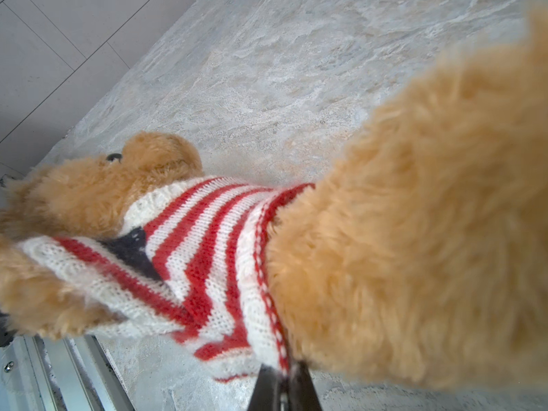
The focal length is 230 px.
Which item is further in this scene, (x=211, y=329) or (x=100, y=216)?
(x=100, y=216)

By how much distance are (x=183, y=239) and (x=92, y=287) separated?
4.5cm

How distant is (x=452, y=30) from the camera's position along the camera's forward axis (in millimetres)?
272

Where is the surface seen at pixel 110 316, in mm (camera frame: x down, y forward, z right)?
(49, 107, -77)

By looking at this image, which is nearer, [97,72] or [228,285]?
[228,285]

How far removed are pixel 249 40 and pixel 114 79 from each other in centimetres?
39.8

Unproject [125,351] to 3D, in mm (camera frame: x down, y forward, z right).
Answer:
(135, 222, -146)

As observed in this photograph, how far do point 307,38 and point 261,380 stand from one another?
41.6 centimetres

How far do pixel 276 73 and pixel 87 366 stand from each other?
403 mm

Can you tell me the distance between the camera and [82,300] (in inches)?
4.14

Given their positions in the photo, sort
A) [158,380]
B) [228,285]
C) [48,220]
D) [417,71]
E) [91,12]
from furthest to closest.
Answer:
[91,12], [417,71], [158,380], [48,220], [228,285]

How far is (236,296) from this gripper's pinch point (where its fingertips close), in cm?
2.7

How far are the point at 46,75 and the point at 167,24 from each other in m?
0.302

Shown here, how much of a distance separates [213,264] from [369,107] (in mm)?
242

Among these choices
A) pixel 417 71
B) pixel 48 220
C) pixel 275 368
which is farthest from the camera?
pixel 417 71

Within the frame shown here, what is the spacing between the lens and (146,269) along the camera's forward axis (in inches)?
4.57

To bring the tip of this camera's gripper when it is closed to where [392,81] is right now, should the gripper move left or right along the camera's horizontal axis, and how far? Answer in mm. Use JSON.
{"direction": "right", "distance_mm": 134}

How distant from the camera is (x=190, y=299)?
4.09 inches

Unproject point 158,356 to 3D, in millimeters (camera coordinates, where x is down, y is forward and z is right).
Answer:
(131, 208, -106)

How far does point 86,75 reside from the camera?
0.571m

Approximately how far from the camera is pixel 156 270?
0.114 m

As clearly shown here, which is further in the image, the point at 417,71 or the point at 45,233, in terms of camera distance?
the point at 417,71

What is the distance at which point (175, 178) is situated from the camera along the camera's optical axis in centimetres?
15.1

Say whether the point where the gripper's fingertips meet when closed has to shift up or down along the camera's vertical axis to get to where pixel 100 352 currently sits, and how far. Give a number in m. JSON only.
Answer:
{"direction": "down", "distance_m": 0.086}

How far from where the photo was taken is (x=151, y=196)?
136 mm

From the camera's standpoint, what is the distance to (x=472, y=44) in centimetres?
25.4

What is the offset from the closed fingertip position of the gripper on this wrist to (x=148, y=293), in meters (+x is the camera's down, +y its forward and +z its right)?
(-0.017, 0.019, -0.061)
